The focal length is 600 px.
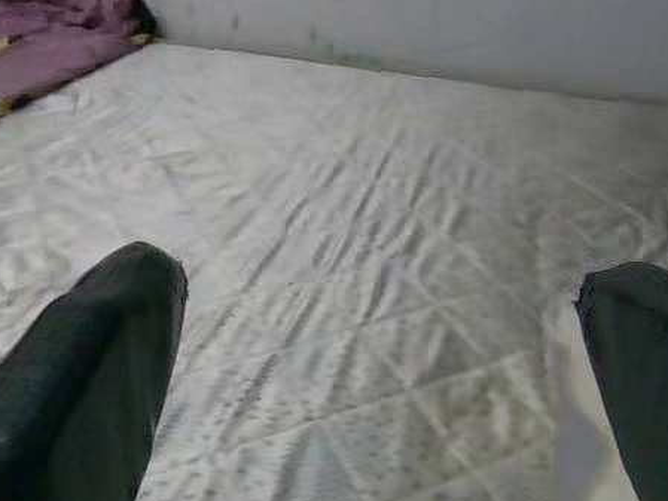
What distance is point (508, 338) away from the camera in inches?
25.95

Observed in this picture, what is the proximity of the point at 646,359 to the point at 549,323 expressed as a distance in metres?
0.630

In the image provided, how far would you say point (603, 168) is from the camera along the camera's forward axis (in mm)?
966

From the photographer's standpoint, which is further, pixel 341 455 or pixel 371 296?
pixel 371 296

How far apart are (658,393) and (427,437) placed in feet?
1.630

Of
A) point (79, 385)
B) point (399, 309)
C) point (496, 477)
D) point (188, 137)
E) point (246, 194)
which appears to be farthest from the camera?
point (188, 137)

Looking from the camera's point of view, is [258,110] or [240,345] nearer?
[240,345]

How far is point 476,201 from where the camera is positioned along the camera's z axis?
88.3 cm

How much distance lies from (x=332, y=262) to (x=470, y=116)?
1.694 ft

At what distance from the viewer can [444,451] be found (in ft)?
1.775

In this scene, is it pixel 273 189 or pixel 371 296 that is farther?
pixel 273 189

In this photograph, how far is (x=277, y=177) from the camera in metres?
0.931

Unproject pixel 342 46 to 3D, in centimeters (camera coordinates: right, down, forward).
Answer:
(1.9, -45.2, 135.0)

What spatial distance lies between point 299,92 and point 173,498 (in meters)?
0.886

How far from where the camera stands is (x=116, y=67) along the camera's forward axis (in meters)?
1.328

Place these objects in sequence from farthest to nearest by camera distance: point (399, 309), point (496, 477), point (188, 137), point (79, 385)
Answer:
point (188, 137)
point (399, 309)
point (496, 477)
point (79, 385)

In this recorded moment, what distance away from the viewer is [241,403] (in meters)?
0.577

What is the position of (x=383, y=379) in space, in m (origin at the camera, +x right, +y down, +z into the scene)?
(0.048, 0.129, 0.605)

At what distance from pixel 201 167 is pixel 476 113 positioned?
1.717 ft

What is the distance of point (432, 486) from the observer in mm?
512

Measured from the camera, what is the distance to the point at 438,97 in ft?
3.953

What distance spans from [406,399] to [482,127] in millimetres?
650

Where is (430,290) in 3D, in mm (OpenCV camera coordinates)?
(114, 47, 718)
